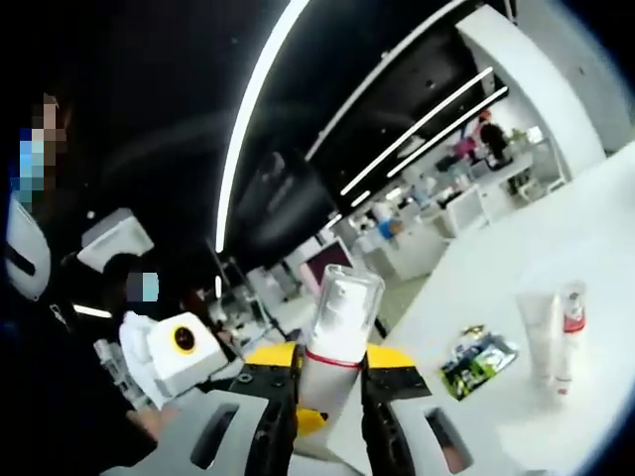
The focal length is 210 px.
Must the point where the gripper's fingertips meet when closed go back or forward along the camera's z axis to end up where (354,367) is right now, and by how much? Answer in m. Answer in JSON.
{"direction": "back", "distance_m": 0.043}

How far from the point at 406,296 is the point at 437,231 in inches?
38.49

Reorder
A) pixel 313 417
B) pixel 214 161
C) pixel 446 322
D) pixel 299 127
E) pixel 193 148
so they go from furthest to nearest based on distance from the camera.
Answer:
pixel 299 127, pixel 214 161, pixel 193 148, pixel 446 322, pixel 313 417

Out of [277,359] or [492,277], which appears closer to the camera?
[277,359]

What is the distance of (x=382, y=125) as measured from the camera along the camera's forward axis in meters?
3.568

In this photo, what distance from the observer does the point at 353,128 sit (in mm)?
3339

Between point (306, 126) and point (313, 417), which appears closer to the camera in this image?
point (313, 417)

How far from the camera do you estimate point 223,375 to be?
0.486ft

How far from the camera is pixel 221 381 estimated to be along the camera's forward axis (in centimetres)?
13.7

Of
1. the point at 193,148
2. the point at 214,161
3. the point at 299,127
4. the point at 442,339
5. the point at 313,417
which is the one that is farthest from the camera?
the point at 299,127

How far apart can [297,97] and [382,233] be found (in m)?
2.349

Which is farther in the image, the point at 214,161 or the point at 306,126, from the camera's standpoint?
the point at 306,126

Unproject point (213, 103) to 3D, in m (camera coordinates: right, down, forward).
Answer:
(-1.153, -1.437, 1.469)

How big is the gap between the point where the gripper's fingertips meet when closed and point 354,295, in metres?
0.055

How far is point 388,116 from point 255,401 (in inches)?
171.06

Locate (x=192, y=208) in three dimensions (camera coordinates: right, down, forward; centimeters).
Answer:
(-203.1, -59.2, 259.0)

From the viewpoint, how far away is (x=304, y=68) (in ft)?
5.631

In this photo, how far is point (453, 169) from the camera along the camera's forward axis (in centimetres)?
420.6

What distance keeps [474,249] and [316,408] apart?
983 millimetres

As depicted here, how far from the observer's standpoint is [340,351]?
0.085 m

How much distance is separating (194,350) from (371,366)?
0.499 feet

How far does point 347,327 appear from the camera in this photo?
3.38 inches

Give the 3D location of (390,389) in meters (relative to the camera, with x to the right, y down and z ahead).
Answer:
(0.023, 0.053, 0.065)

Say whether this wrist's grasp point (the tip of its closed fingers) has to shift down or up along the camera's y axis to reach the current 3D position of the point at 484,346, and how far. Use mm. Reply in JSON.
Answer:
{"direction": "down", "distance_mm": 151}

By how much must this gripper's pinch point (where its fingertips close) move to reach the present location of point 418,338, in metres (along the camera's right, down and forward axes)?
(0.244, 0.206, 0.407)

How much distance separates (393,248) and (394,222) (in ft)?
1.379

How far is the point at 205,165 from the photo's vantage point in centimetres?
212.7
